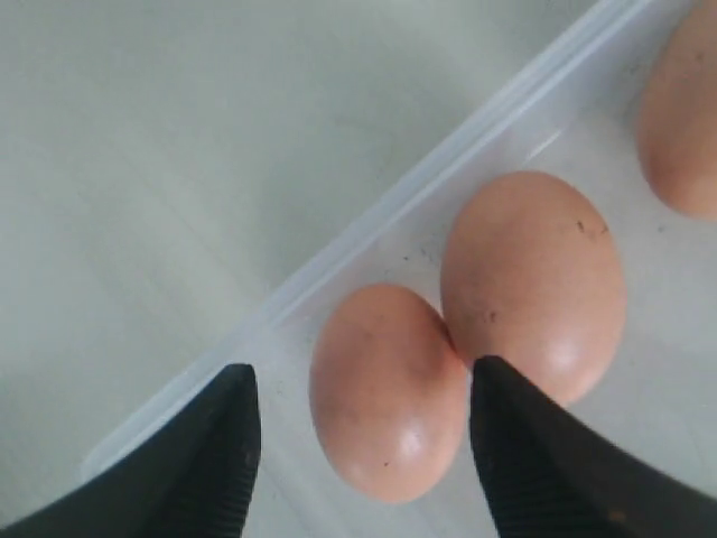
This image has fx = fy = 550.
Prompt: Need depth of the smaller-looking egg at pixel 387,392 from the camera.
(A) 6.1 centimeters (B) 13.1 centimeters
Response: B

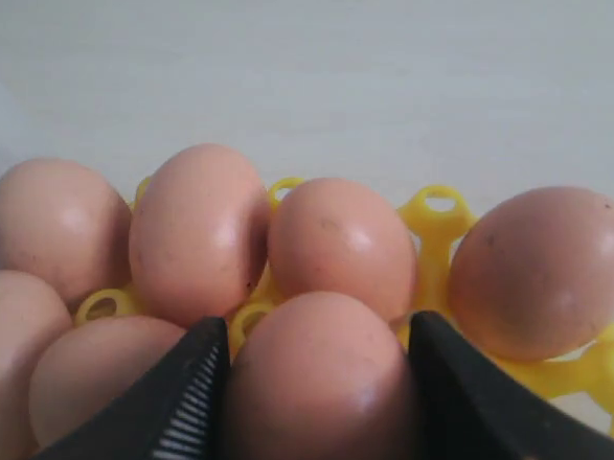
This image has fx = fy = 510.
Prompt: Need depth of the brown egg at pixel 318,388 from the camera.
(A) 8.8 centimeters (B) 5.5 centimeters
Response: A

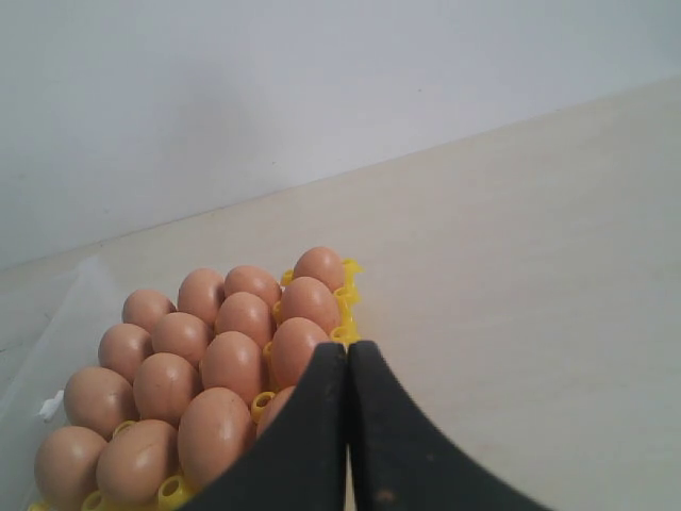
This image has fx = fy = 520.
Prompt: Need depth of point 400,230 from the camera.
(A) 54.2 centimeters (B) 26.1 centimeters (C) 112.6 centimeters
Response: A

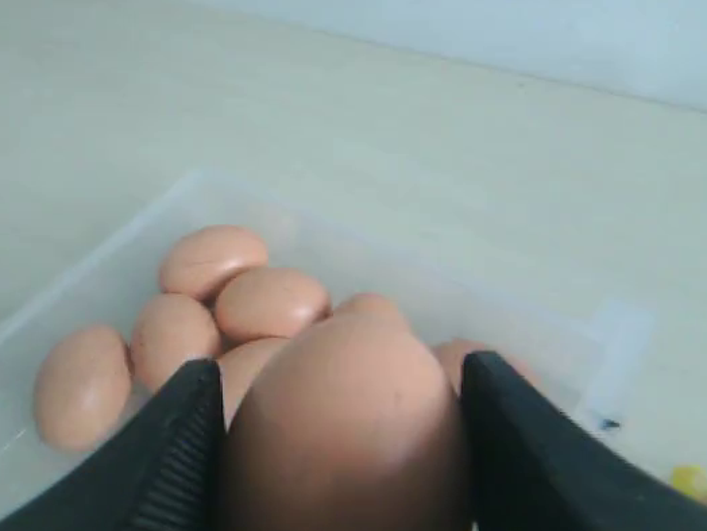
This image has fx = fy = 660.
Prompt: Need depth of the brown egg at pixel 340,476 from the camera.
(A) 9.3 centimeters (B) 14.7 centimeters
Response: A

